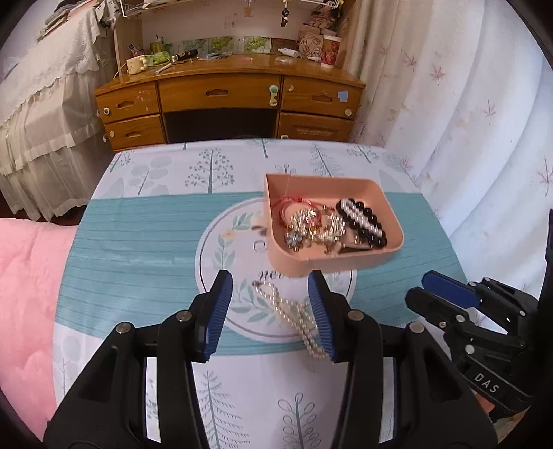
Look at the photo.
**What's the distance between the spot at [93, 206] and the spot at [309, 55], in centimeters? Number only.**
120.1

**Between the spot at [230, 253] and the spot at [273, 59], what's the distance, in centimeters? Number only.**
97.7

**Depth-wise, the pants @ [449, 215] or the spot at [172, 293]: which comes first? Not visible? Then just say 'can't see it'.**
can't see it

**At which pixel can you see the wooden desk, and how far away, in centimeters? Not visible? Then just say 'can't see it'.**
[228, 100], 74.6 cm

